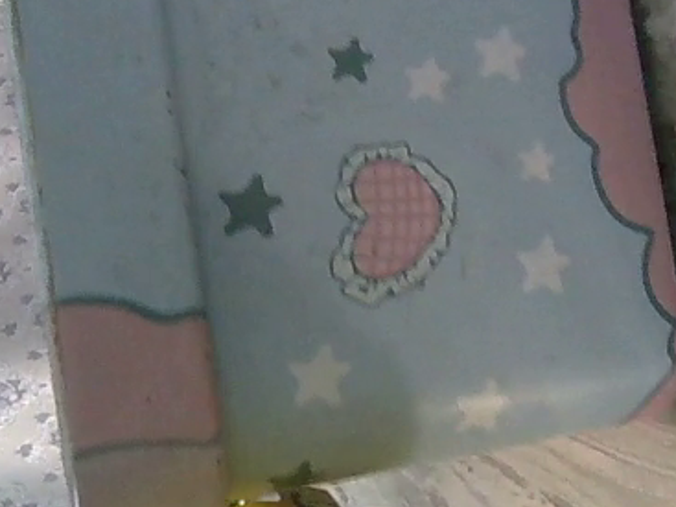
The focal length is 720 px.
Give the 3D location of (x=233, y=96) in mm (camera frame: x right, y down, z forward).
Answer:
(-11, -17, 77)

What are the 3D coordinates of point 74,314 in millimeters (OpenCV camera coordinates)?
(-26, 6, 70)

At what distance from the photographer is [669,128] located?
0.307 ft

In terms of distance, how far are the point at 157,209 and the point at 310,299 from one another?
0.02 metres

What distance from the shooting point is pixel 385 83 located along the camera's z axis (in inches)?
3.20

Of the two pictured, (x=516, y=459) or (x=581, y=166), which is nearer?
(x=581, y=166)

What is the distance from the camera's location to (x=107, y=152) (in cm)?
7.2

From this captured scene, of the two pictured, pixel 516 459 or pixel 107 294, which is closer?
pixel 107 294

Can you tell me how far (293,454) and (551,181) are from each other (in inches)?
1.69

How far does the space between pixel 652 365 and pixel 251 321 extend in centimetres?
4.8

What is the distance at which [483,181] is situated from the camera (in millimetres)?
82

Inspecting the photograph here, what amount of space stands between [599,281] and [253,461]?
0.146ft

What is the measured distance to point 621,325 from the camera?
0.275ft

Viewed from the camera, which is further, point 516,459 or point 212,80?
point 516,459

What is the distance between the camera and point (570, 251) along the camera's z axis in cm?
8.4

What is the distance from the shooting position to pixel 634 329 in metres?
0.09

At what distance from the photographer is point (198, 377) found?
0.07 meters

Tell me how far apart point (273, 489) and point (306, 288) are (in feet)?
0.07

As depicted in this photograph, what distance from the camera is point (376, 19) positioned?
0.269 feet

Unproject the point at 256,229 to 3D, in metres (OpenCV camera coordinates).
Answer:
(-0.009, -0.002, 0.076)
